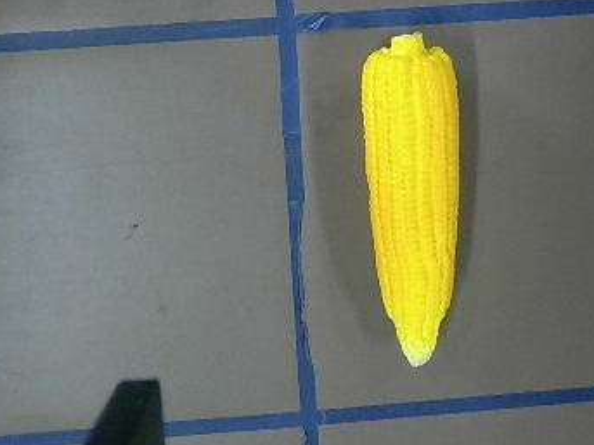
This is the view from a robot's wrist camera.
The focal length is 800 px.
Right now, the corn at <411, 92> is 268 mm from the gripper tips.
